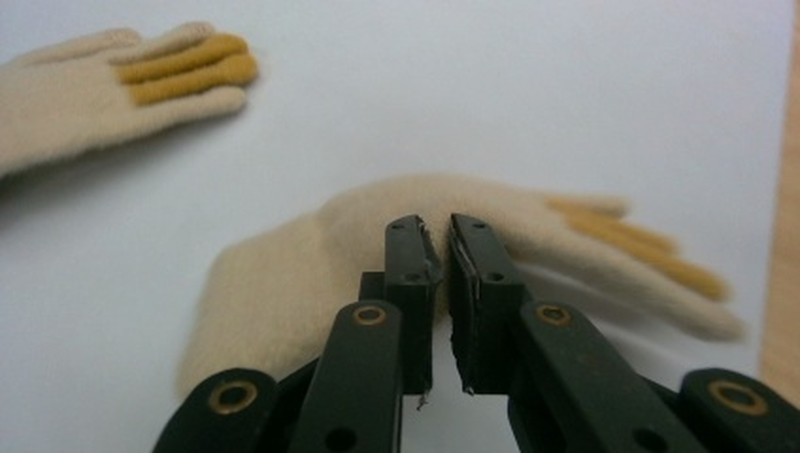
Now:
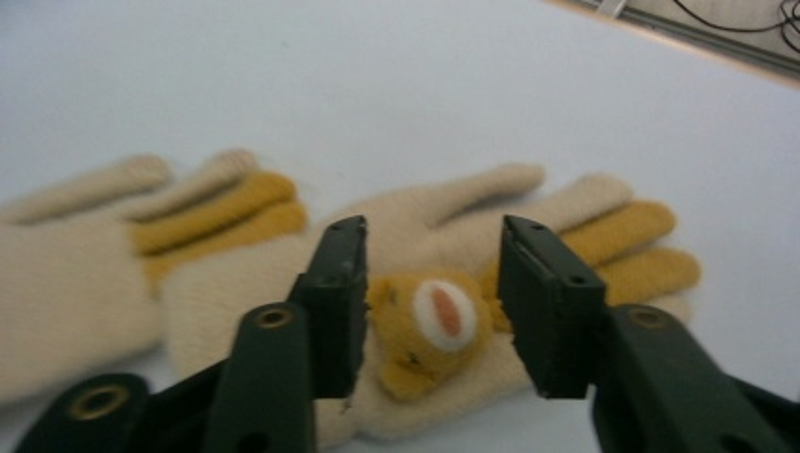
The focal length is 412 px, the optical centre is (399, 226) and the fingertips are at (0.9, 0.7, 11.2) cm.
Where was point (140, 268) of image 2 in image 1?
[124, 90]
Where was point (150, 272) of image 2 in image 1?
[131, 93]
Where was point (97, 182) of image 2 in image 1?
[84, 42]
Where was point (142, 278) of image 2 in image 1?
[125, 95]
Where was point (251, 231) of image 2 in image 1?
[214, 70]
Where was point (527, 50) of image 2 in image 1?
out of view
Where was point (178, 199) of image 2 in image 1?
[152, 50]
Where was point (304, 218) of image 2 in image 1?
[254, 65]
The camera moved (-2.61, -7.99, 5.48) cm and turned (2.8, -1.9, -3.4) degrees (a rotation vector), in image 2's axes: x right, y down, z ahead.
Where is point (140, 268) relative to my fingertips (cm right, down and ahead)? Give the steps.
Match in image 1: (124, 90)
Lens distortion: small
Corrected for the turn = (124, 90) rotated by (-2.8, 1.9, 3.4) degrees = (155, 100)
Shift in y = 100 - 268 = -168 px
Pixels from centre = 100 - 226 = -126 px
Depth = (focal length × move down - pixels from centre × move ahead) / shift = (412 × (-7.99) - (-126) × 5.48) / (-168) = (-3291.88 - (-690.48)) / (-168) = -2601.4 / (-168) = 15.5 cm
Right of the camera = (x - centre x) × depth / focal length = (140 - 399) × 15.5 / 412 = -9.7 cm
Down from the camera = (y - centre y) × depth / focal length = (268 - 226) × 15.5 / 412 = 1.6 cm
Offset = (right, down, depth) - fingertips = (-9.7, 1.6, 15.5) - (0.9, 0.7, 11.2) = (-10.6, 0.9, 4.3) cm
Would closing now pinch that exact spot? no
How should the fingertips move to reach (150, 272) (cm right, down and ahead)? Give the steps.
Match in image 1: (131, 93)
Lens distortion: small
Corrected for the turn = (131, 93) rotated by (-2.8, 1.9, 3.4) degrees = (161, 103)
Shift in y = 103 - 272 = -169 px
Pixels from centre = 103 - 226 = -123 px
Depth = (focal length × move down - pixels from centre × move ahead) / shift = (412 × (-7.99) - (-123) × 5.48) / (-169) = (-3291.88 - (-674.04)) / (-169) = -2617.84 / (-169) = 15.5 cm
Right of the camera = (x - centre x) × depth / focal length = (150 - 399) × 15.5 / 412 = -9.4 cm
Down from the camera = (y - centre y) × depth / focal length = (272 - 226) × 15.5 / 412 = 1.7 cm
Offset = (right, down, depth) - fingertips = (-9.4, 1.7, 15.5) - (0.9, 0.7, 11.2) = (-10.3, 1.0, 4.3) cm
Would closing now pinch that exact spot? no
